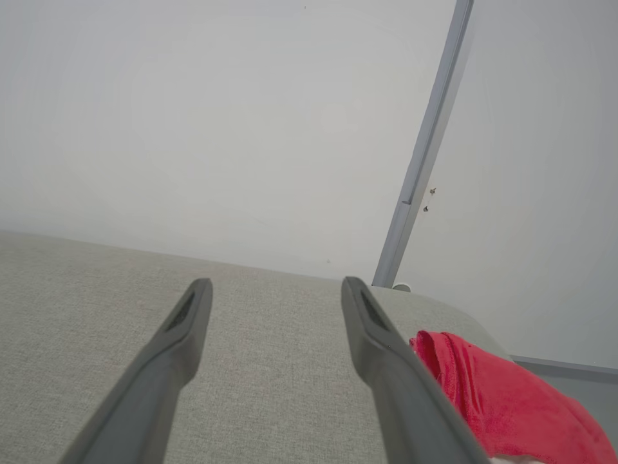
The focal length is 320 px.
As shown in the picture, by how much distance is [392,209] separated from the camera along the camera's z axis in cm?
63.5

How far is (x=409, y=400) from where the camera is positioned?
0.229 ft

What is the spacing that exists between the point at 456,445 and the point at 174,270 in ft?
1.348

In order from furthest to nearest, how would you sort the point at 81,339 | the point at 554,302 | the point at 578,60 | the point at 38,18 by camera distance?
1. the point at 554,302
2. the point at 578,60
3. the point at 38,18
4. the point at 81,339

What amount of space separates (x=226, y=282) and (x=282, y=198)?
249 mm

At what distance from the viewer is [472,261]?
2.455 ft

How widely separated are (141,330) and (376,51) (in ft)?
1.754

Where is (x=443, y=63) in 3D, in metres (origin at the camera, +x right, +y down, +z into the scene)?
(0.220, -0.277, 0.574)

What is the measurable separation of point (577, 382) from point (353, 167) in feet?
2.931

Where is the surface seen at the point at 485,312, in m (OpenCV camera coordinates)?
(0.418, 0.195, 0.797)

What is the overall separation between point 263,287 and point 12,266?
313mm

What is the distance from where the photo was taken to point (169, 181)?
0.584m

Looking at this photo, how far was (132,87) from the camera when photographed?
0.526 meters

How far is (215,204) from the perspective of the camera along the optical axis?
0.605 meters

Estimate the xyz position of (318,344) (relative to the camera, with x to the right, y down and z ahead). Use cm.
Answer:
(1.0, 11.8, 33.0)

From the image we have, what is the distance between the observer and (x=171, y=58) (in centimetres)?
51.9

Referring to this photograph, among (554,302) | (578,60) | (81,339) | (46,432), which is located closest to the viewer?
(46,432)

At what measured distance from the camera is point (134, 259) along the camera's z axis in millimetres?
422

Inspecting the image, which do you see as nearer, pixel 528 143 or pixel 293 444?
pixel 293 444

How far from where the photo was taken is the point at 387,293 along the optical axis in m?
0.494

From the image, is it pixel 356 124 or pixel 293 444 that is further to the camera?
pixel 356 124

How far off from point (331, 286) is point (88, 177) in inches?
19.60

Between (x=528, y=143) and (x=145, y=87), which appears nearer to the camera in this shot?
(x=145, y=87)
